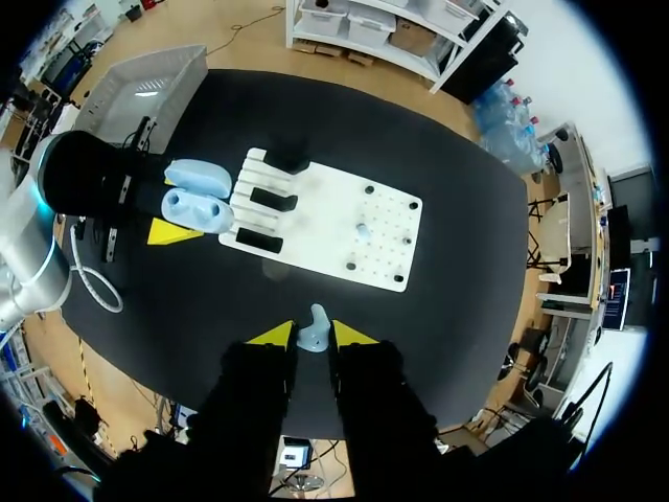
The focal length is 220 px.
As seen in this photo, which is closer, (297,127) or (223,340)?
(223,340)

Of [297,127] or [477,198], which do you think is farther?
[477,198]

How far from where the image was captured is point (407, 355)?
32.9cm

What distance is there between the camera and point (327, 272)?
0.317 m

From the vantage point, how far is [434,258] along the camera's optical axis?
344 millimetres

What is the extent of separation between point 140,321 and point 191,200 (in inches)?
13.05

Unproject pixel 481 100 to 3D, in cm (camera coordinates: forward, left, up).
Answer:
(112.7, -127.7, 114.2)

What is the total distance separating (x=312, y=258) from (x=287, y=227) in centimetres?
5.7

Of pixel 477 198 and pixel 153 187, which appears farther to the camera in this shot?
pixel 477 198

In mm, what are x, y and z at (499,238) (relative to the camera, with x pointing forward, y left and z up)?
(369, -390, 11)

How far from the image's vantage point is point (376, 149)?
1.131ft

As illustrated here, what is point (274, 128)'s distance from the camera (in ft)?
1.074

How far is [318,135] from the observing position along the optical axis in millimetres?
335

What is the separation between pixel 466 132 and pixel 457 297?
155.2 cm

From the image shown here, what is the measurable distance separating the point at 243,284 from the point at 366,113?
1.183 ft

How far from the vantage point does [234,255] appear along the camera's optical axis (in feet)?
1.010

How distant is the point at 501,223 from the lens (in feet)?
1.224

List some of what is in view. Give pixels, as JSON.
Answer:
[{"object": "small light blue earbud", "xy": [314, 332]}]
